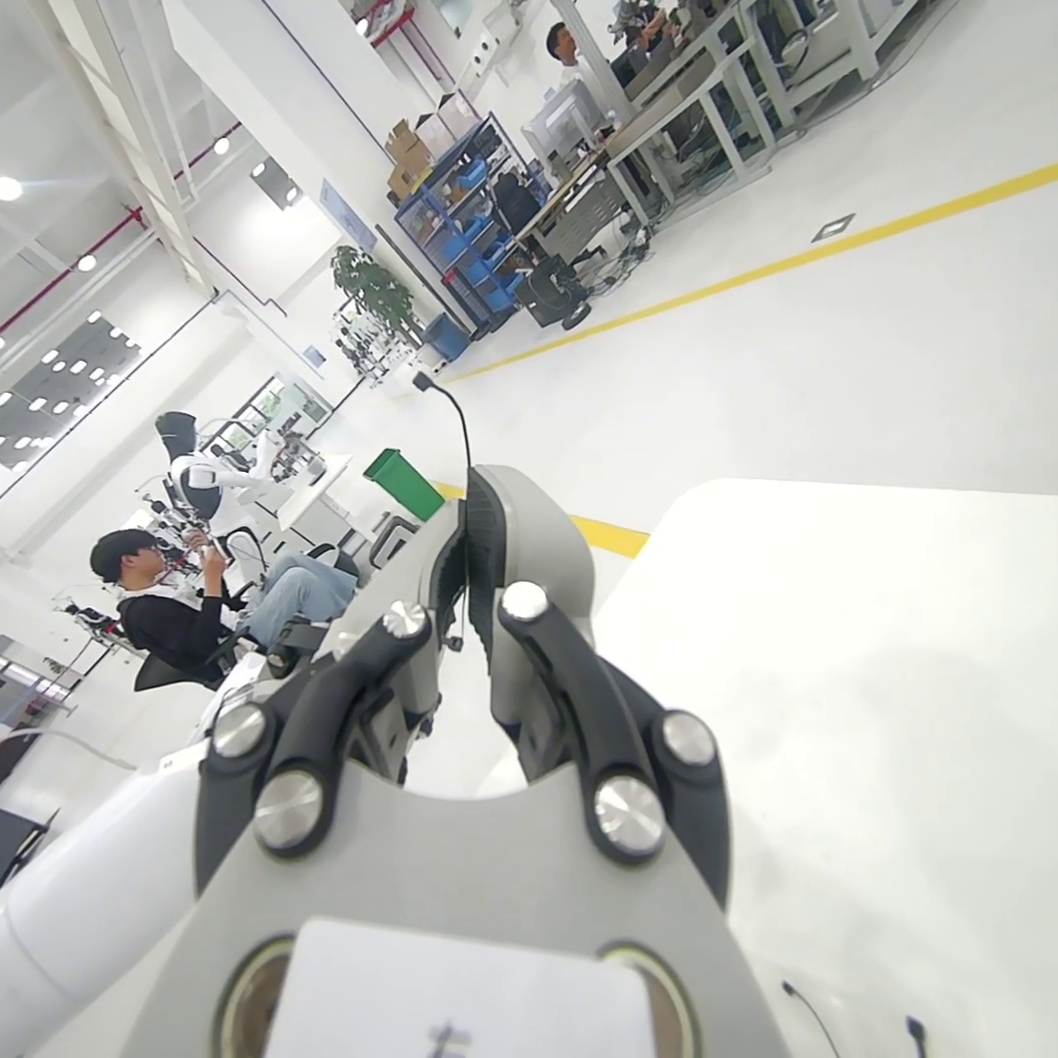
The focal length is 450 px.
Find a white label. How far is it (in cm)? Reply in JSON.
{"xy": [365, 990], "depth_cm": 4.4}
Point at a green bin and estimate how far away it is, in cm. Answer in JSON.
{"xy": [391, 472], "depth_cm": 257.1}
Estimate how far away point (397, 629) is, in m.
0.085
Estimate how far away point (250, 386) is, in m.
6.006
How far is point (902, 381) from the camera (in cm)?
120.5
